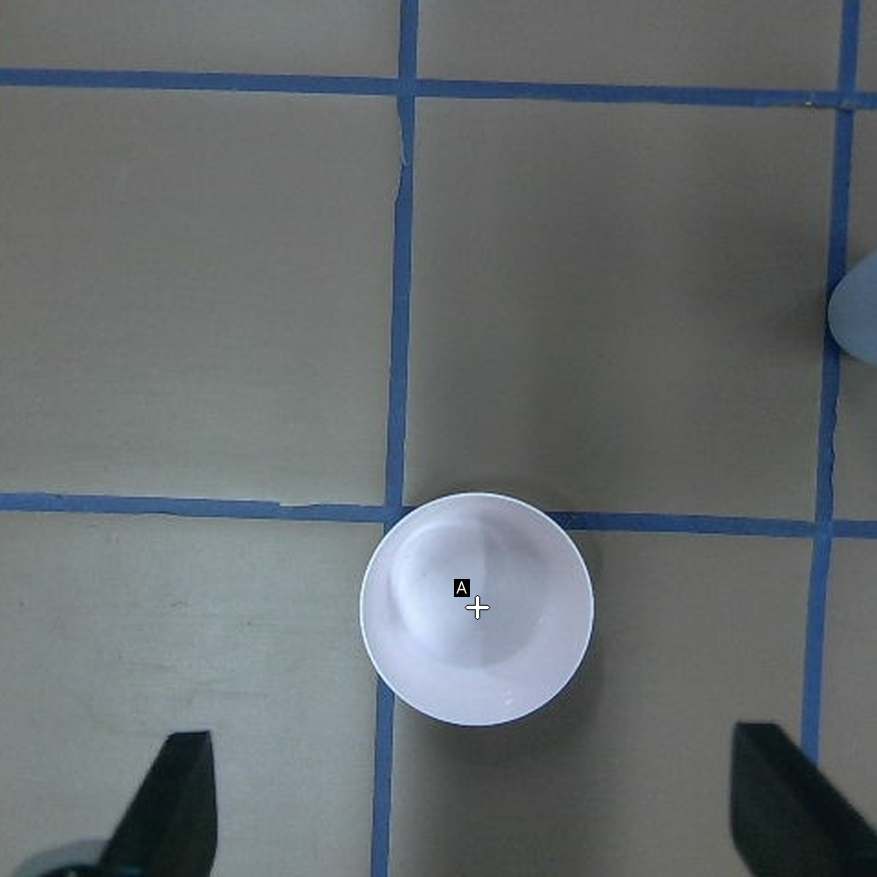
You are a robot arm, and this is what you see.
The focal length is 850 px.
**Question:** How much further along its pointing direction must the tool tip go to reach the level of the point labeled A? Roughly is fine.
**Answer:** 12 inches

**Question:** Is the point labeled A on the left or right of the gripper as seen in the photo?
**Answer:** right

